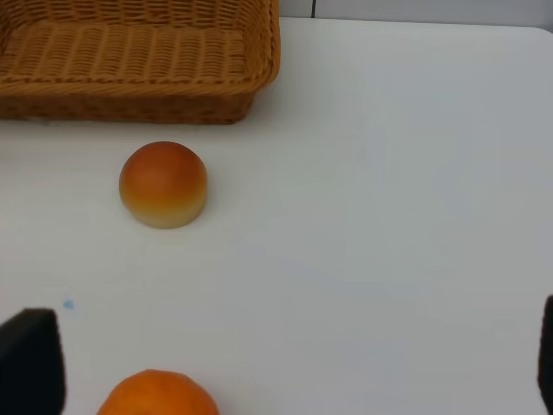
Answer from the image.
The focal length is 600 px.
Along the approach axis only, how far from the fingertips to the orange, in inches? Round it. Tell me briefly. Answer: The remaining forward travel before the fingers are even with the orange is 6 inches.
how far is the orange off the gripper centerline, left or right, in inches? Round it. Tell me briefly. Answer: The side-to-side move that centers the gripper on the orange is 3 inches left.
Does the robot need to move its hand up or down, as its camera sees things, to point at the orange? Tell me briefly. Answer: For pointing at the orange, the required shift in the wrist image is down.
